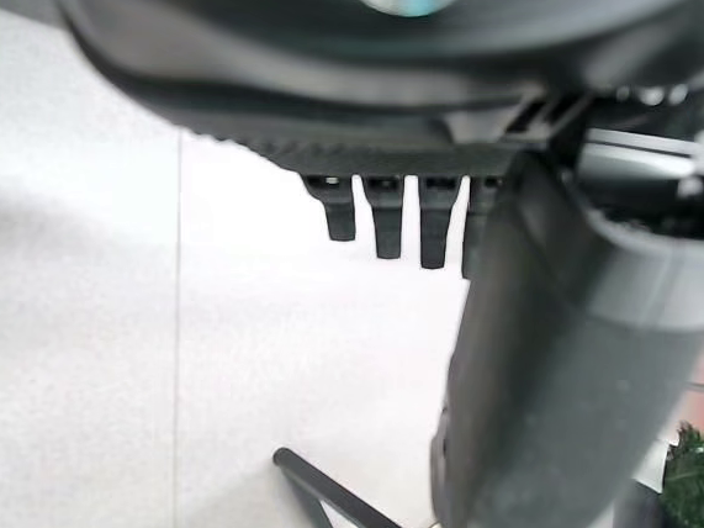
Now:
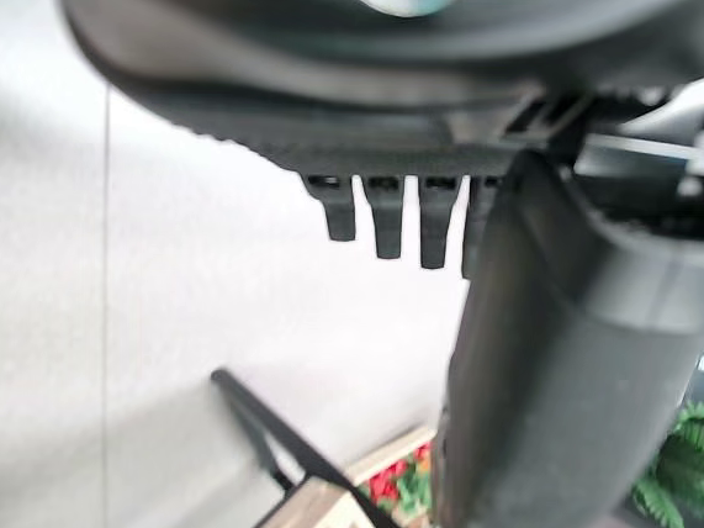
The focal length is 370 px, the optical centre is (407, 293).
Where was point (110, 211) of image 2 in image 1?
[180, 304]
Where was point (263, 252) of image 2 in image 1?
[313, 325]
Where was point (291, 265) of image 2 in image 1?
[339, 335]
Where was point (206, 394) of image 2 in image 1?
[269, 476]
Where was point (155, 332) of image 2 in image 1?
[221, 417]
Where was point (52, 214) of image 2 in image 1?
[130, 313]
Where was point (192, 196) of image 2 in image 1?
[250, 281]
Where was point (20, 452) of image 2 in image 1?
out of view
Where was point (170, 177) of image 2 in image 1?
[231, 266]
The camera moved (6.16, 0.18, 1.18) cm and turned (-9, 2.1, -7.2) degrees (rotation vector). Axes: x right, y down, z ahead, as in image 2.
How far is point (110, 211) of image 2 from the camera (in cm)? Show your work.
Same point in image 1: (180, 304)
Lens distortion: small
Without the rotation = (180, 304) rotated by (9, -2.1, 7.2) degrees = (162, 215)
Shift in x = 162 - 110 = 52 px
Pixels from centre = 162 - 407 = -245 px
Depth = (focal length × move right - pixels from centre × move ahead) / shift = (370 × 6.16 - (-245) × 1.18) / 52 = (2279.2 - (-289.1)) / 52 = 2568.3 / 52 = 49.4 cm
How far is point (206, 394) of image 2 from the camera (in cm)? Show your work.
Same point in image 1: (269, 476)
Lens distortion: small
Without the rotation = (269, 476) rotated by (9, -2.1, 7.2) degrees = (244, 392)
Shift in x = 244 - 206 = 38 px
Pixels from centre = 244 - 407 = -163 px
Depth = (focal length × move right - pixels from centre × move ahead) / shift = (370 × 6.16 - (-163) × 1.18) / 38 = (2279.2 - (-192.34)) / 38 = 2471.54 / 38 = 65.0 cm
